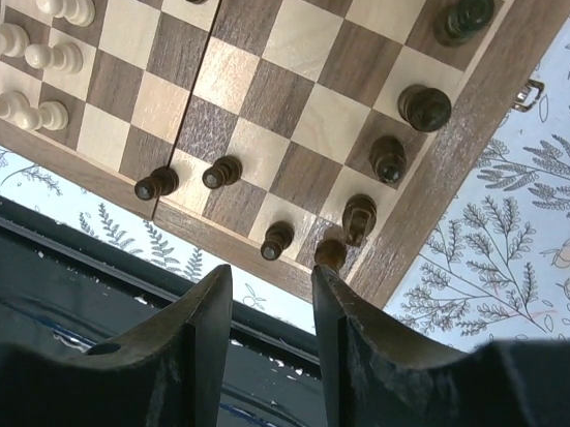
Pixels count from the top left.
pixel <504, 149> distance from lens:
21.3 centimeters.
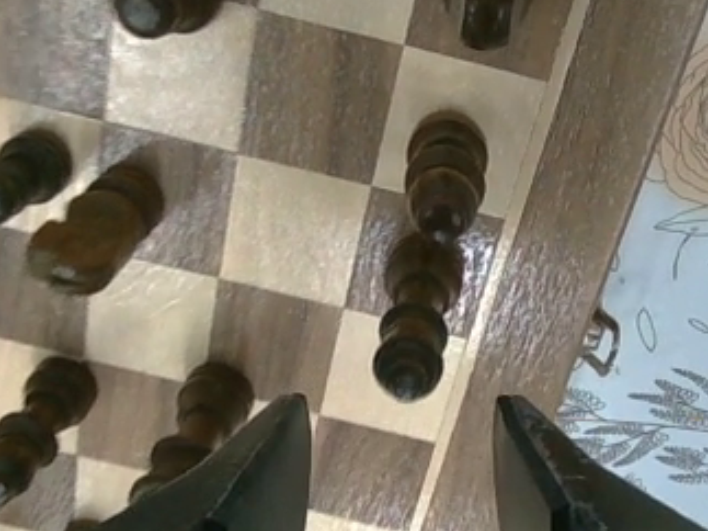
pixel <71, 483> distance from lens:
23.2 centimeters.
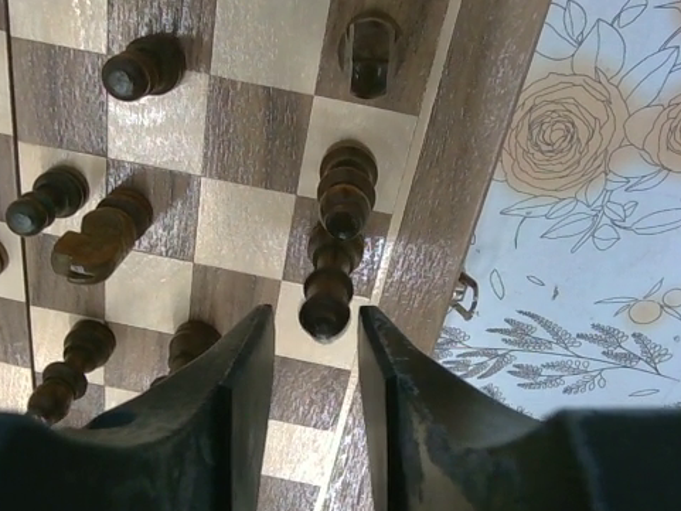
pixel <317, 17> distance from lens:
14.5 centimeters.
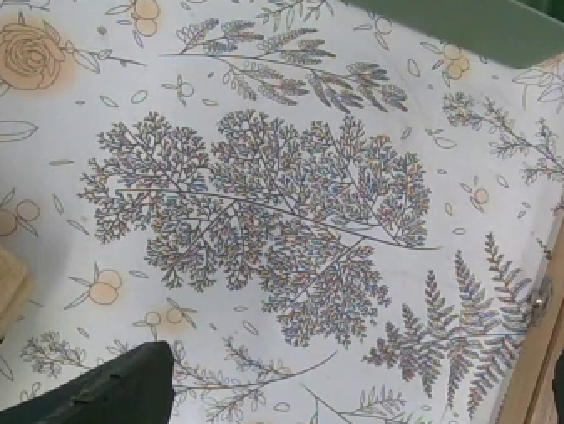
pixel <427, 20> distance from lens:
30.1 centimeters.
